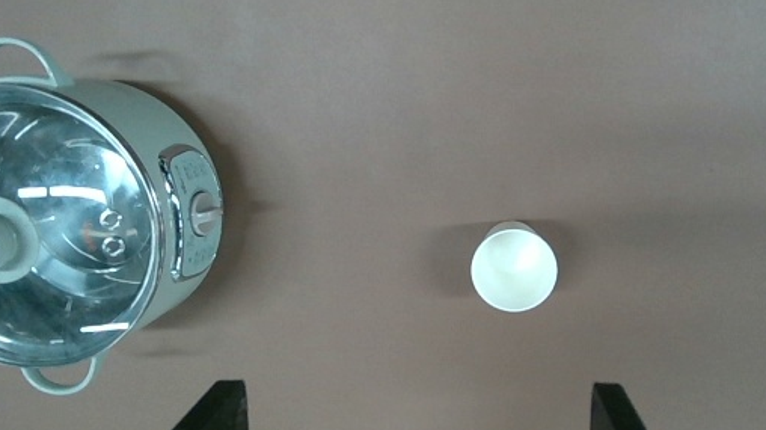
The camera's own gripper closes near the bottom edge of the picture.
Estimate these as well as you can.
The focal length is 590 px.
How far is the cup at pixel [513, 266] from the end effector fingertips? 35.4 centimetres
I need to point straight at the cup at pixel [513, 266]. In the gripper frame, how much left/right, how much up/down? 6.0 centimetres right, then 3.2 centimetres down
